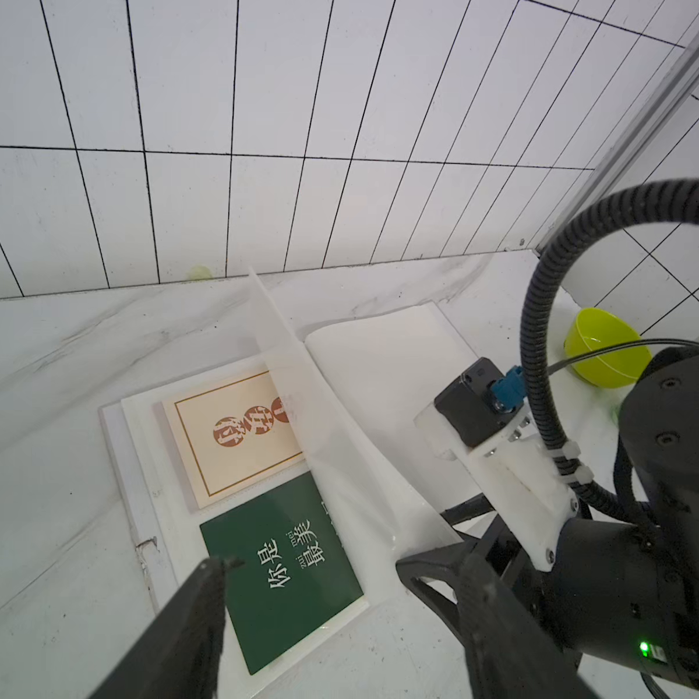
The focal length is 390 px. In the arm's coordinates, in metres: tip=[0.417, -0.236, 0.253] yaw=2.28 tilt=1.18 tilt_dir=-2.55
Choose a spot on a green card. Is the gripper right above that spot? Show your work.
Green card: pixel (294, 586)
Spot straight below the gripper: (237, 654)
Error right in the image: about 0.037 m
Error up in the image: about 0.040 m
Image right, in the arm's axes = (cos(yaw), sin(yaw)) = (cos(2.28), sin(2.28)) = (-0.651, 0.759)
Image up, in the arm's axes = (-sin(yaw), cos(yaw)) = (-0.759, -0.651)
Move = error right * image right + error up * image up = 0.037 * (-0.651, 0.759) + 0.040 * (-0.759, -0.651) = (-0.054, 0.002) m
Target = tip + move = (0.417, -0.236) + (-0.054, 0.002) = (0.363, -0.234) m
Length of the move = sqrt((-0.054)^2 + 0.002^2) = 0.054 m
Lined up (within 0.02 m)? 0.054 >= 0.02, so no
